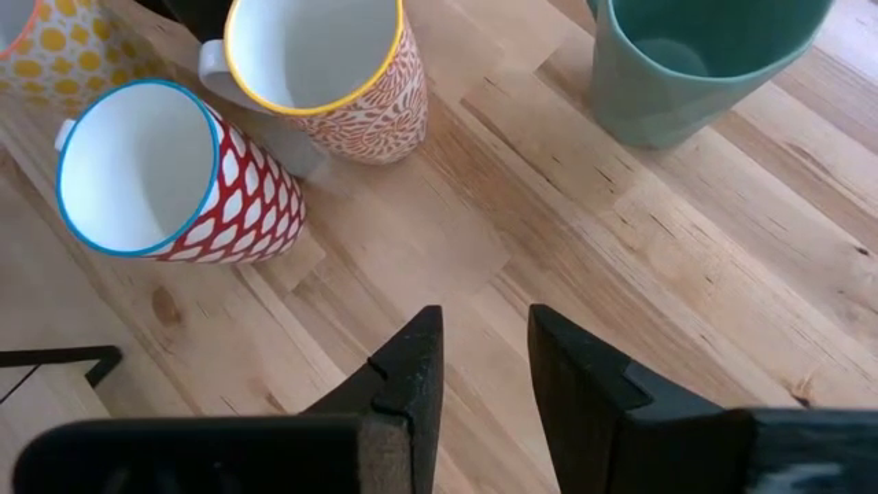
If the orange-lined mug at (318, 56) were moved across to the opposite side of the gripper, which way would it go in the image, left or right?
right
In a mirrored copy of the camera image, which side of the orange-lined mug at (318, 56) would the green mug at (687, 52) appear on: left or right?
left
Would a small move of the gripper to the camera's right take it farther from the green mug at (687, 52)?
no
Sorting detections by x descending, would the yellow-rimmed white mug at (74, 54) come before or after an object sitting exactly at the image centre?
after
